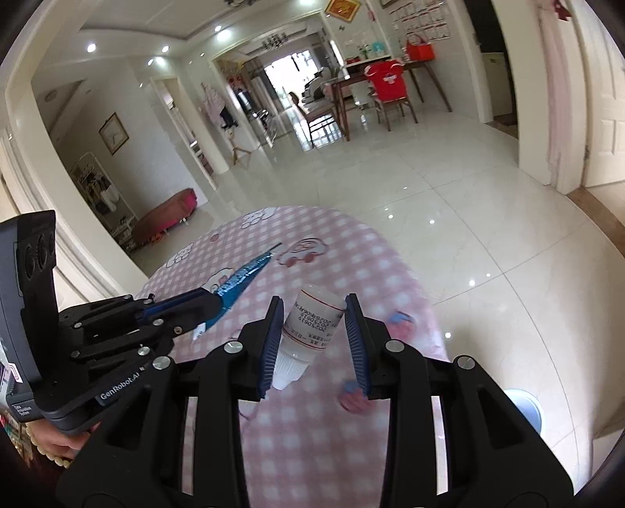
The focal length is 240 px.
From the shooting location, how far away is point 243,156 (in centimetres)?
419.9

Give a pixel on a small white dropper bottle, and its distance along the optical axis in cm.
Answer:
[310,331], 11.1 cm

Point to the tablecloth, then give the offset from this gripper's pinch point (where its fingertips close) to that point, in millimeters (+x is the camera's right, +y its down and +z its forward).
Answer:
[320, 273], offset (5, 0, 134)

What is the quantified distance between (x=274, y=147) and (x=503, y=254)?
11.976ft

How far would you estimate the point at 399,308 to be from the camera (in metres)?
0.194

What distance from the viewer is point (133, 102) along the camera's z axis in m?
2.009

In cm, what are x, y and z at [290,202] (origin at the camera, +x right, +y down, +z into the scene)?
(-20.4, -32.0, 200.6)

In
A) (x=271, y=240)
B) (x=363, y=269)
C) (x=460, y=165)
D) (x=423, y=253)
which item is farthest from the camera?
(x=460, y=165)

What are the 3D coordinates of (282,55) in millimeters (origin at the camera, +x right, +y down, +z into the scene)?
(-703, -3940, 4011)

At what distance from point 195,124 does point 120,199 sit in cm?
169.2

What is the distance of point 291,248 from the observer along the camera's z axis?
0.319 meters

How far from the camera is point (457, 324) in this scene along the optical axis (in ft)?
2.501

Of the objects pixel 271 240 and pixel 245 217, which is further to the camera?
pixel 245 217

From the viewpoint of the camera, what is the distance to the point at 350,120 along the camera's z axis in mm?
3286

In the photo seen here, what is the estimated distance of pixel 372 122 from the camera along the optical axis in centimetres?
285.4

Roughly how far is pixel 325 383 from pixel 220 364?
5.18 inches

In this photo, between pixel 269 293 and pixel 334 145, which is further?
pixel 334 145

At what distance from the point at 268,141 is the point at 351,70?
6.596 ft

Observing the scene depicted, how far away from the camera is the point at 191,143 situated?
329.4 cm
